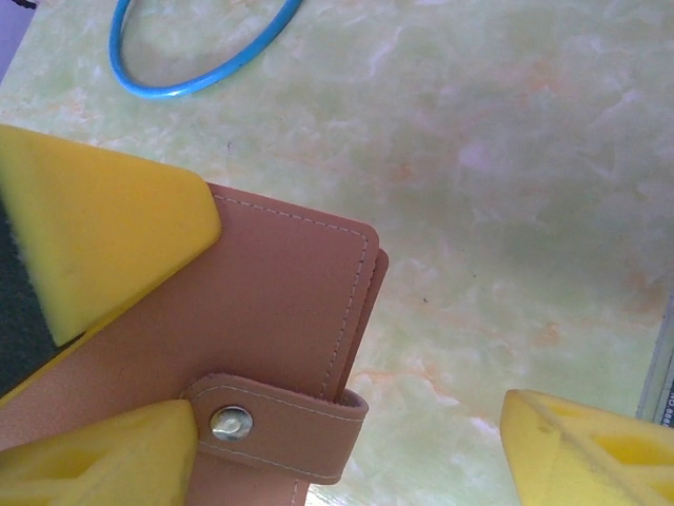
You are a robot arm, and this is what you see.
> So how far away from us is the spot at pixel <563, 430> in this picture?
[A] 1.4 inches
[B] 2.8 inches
B
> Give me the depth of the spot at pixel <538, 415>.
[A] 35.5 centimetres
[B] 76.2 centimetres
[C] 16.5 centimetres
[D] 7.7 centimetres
D
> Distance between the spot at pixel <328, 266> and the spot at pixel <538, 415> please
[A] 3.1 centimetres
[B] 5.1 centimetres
B
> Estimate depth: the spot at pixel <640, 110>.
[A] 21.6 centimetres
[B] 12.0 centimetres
A
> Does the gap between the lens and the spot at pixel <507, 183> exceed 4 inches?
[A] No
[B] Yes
B
